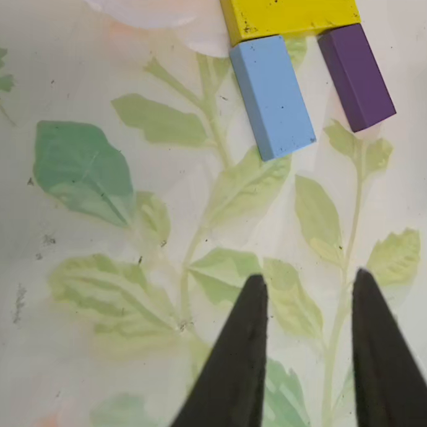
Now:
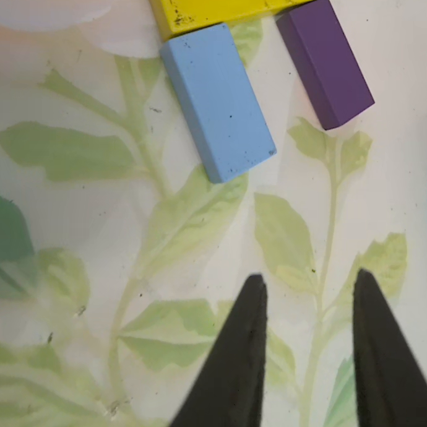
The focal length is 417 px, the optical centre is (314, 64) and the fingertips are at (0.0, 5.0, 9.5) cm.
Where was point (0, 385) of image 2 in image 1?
[104, 288]
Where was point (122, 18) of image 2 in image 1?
[203, 26]
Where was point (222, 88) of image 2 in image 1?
[276, 84]
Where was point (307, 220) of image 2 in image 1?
[336, 204]
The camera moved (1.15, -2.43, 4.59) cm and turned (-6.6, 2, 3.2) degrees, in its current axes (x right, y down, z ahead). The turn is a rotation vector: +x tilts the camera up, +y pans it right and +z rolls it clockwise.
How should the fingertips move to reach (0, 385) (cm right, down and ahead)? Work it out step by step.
Match in image 1: (104, 288)
Lens distortion: small
Without the rotation = (104, 288) rotated by (6.6, -2, -3.2) degrees = (109, 244)
Shift in y = 244 - 385 = -141 px
Pixels from centre = 244 - 64 = 180 px
Depth = (focal length * move down - pixels from centre * move ahead) / shift = (417 * (-2.43) - 180 * 4.59) / (-141) = (-1013.31 - 826.2) / (-141) = -1839.51 / (-141) = 13.0 cm
Right of the camera ~ -9.8 cm
Down from the camera ~ 9.4 cm
Offset = (right, down, depth) - fingertips = (-9.8, 9.4, 13.0) - (0.0, 5.0, 9.5) = (-9.8, 4.4, 3.5) cm
Between the fingers? no
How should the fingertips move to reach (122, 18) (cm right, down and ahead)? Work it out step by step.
Match in image 1: (203, 26)
Lens distortion: small
Without the rotation = (203, 26) rotated by (6.6, -2, -3.2) degrees = (182, -17)
Shift in x = 182 - 122 = 60 px
Pixels from centre = 182 - 314 = -132 px
Depth = (focal length * move right - pixels from centre * move ahead) / shift = (417 * 1.15 - (-132) * 4.59) / 60 = (479.55 - (-605.88)) / 60 = 1085.43 / 60 = 18.1 cm
Right of the camera ~ -8.3 cm
Down from the camera ~ -1.8 cm
Offset = (right, down, depth) - fingertips = (-8.3, -1.8, 18.1) - (0.0, 5.0, 9.5) = (-8.3, -6.8, 8.6) cm
Between the fingers? no
